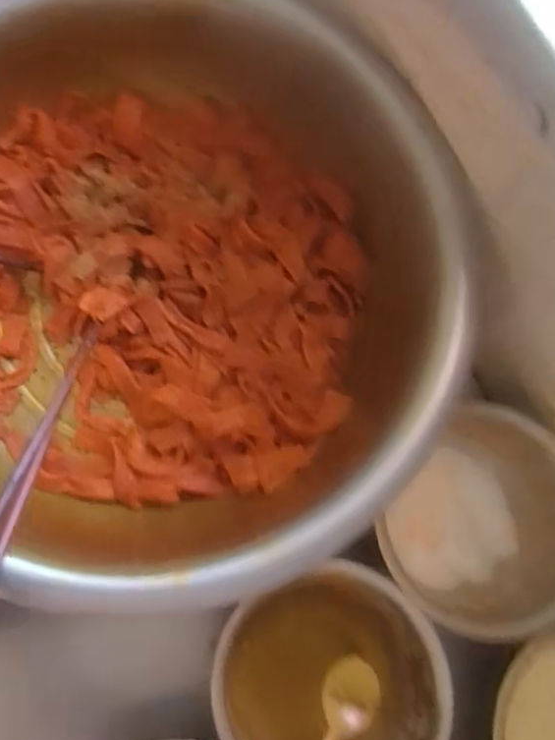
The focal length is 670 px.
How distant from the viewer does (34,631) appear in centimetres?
75.6

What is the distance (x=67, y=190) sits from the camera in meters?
0.682

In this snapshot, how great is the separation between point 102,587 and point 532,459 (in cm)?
39.0

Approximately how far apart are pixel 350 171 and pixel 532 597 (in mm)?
424

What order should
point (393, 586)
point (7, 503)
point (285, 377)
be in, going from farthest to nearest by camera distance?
1. point (285, 377)
2. point (393, 586)
3. point (7, 503)

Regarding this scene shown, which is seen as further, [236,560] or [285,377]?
[285,377]

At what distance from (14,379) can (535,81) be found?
0.523 metres

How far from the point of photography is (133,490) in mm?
636

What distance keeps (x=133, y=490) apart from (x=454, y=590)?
0.311 meters

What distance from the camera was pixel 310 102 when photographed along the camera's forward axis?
65.7 cm

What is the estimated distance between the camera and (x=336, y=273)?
26.51 inches

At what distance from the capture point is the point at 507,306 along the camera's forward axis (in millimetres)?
600

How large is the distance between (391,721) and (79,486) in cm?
33.9

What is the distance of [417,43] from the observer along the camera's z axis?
56.5cm

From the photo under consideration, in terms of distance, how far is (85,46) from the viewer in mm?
626

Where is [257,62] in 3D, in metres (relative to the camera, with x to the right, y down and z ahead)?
(-0.022, -0.303, 0.640)

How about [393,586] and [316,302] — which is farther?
[316,302]

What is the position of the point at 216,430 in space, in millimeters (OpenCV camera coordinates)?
(-62, 56, 642)

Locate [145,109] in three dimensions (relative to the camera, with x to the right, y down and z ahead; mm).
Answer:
(-144, -283, 694)

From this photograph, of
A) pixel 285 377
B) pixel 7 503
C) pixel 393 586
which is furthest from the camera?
pixel 285 377

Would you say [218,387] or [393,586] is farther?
[218,387]

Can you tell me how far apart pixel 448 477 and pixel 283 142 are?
37.4 centimetres

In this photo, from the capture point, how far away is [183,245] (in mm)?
668
